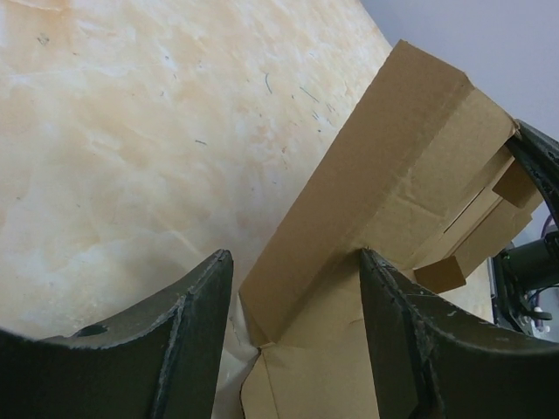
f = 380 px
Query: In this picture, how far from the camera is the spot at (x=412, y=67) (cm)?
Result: The distance between the lens and the spot at (x=412, y=67) is 13.6 cm.
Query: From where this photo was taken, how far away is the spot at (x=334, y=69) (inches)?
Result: The spot at (x=334, y=69) has a depth from the camera of 15.6 in.
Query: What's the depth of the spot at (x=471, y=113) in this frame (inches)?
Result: Seen from the camera, the spot at (x=471, y=113) lies at a depth of 5.3 in.
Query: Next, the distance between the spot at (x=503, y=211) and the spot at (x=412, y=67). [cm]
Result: The spot at (x=503, y=211) and the spot at (x=412, y=67) sit about 14.1 cm from each other.
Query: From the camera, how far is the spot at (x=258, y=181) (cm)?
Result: The spot at (x=258, y=181) appears at a camera distance of 23.1 cm.
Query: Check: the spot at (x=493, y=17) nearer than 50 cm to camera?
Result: No.
